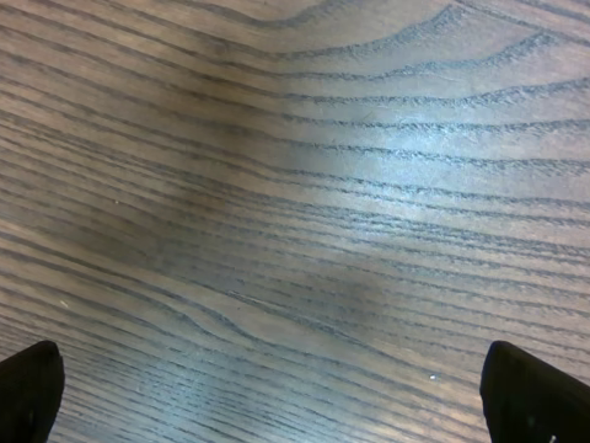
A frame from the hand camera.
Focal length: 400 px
Prompt: What's the distance to point (128,175) from the camera position? Measure in cm. Digits only.
Response: 14.6

Prompt: What's the distance to point (579,204) from the camera position? Measure in cm. Digits only.
Response: 15.0

Prompt: What's the distance to point (234,343) from the camera position? Measure in cm. Digits only.
Response: 15.5

Prompt: What's the distance to point (365,57) from the camera position? Measure in cm. Digits only.
Response: 14.1

Prompt: What's the distance to point (194,318) from the camera position? Measure in cm. Digits only.
Response: 15.4

Prompt: What's the distance to point (90,414) from the camera position? Measure in cm. Digits only.
Response: 15.9

